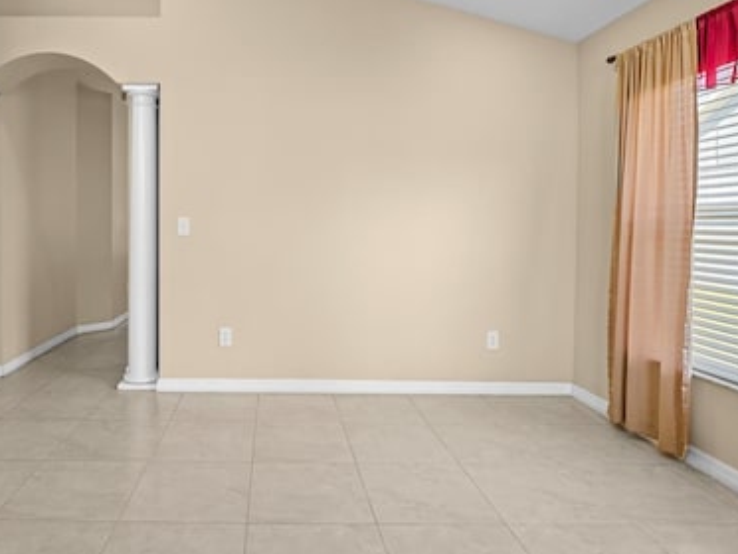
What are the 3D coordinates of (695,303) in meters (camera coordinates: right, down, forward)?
(1.70, 0.12, 3.44)

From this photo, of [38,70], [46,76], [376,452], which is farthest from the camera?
[46,76]

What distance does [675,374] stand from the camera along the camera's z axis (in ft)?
11.0

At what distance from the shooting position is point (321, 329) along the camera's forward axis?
167 inches

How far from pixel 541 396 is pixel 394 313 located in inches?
48.0

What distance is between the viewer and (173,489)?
2653 mm

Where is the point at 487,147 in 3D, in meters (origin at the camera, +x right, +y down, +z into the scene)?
(0.83, -0.95, 4.31)

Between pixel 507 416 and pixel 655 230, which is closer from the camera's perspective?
pixel 655 230

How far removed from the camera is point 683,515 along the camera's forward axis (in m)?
2.84

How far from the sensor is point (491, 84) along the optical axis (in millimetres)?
4274

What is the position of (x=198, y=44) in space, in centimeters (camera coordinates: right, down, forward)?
(-122, -167, 387)

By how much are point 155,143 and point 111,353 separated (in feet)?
7.38

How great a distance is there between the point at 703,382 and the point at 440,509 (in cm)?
158

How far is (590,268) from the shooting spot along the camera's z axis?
430cm

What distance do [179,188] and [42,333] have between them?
2.31m

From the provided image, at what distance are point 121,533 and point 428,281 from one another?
270 centimetres

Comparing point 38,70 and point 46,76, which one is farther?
point 46,76

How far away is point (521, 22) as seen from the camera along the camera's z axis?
4.17m

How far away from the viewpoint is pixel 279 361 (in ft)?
13.9

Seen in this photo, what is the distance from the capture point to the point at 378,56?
413cm

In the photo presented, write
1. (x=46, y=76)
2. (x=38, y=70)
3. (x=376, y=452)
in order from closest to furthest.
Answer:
1. (x=376, y=452)
2. (x=38, y=70)
3. (x=46, y=76)

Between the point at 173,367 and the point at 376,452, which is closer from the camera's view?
the point at 376,452

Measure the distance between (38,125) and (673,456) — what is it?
5.22m
